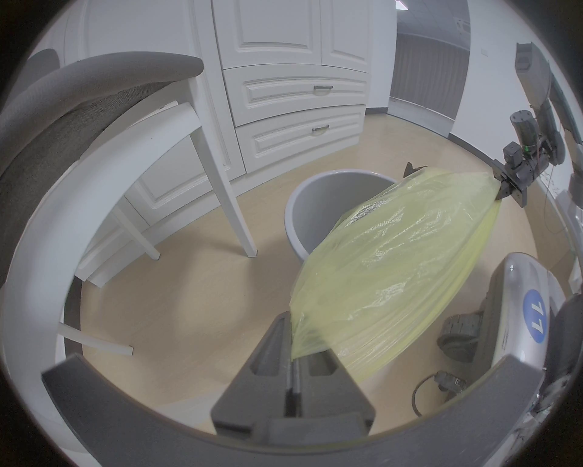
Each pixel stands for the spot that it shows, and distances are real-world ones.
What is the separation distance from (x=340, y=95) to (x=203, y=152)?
0.730 metres

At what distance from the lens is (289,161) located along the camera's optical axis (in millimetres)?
676

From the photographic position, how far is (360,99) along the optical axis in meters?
0.647

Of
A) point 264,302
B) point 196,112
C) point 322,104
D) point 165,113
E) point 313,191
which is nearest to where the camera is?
point 165,113

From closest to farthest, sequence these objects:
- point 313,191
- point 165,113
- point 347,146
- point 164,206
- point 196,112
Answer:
point 165,113
point 196,112
point 313,191
point 164,206
point 347,146

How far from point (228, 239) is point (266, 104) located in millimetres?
473

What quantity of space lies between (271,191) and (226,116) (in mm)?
324

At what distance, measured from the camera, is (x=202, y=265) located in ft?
1.415

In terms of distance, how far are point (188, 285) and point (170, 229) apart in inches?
10.01

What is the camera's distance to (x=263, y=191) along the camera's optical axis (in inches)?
24.86

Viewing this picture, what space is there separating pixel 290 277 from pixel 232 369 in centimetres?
25.9

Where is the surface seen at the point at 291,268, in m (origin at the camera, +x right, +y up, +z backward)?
(0.001, -0.092, -0.413)

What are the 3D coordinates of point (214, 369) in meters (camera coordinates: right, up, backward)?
(-0.172, -0.304, -0.261)

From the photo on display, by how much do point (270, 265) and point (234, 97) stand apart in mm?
508

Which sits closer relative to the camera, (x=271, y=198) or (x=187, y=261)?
(x=187, y=261)

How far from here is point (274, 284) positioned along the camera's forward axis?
1.275ft

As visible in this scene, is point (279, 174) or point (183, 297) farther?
point (279, 174)

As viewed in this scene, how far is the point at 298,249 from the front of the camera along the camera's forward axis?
0.560 ft

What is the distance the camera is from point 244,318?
33.7cm

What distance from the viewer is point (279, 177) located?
690 millimetres

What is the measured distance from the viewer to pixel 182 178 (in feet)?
1.393

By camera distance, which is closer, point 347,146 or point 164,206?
point 164,206

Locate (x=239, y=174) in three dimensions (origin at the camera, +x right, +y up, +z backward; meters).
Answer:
(-0.196, 0.222, -0.557)
